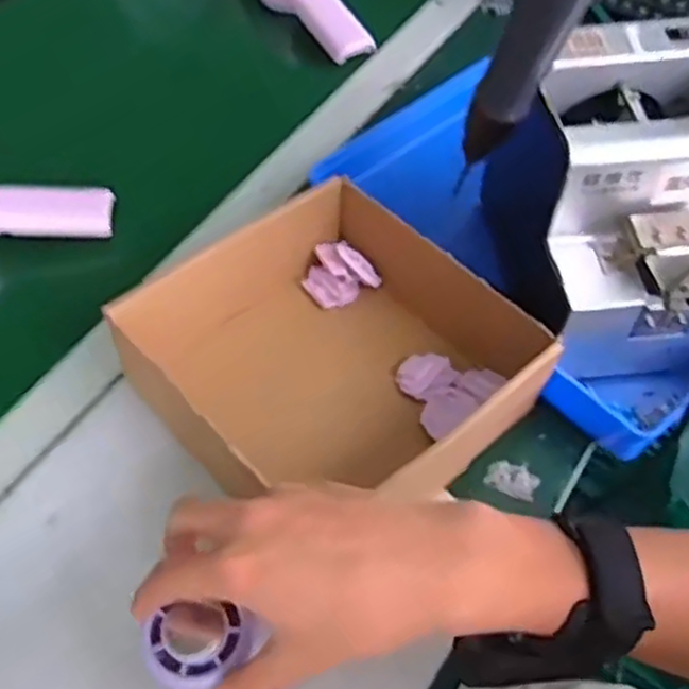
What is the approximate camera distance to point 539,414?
507 millimetres

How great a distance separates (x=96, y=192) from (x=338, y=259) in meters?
0.202

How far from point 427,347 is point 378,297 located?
0.054m

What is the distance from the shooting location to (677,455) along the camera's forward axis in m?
0.578

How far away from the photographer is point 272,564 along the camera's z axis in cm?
30.7

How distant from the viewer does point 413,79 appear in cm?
70.8

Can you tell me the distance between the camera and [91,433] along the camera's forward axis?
0.479m

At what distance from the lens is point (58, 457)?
0.471 metres

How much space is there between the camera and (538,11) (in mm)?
379

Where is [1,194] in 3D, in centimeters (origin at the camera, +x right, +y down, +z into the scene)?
(-26.3, -11.2, 58.0)

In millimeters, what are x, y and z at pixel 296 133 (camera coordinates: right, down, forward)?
(-45, -192, 711)

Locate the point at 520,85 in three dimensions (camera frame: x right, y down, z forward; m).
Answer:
(0.096, -0.139, 0.423)

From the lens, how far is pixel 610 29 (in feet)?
1.617

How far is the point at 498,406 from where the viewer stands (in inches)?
18.40
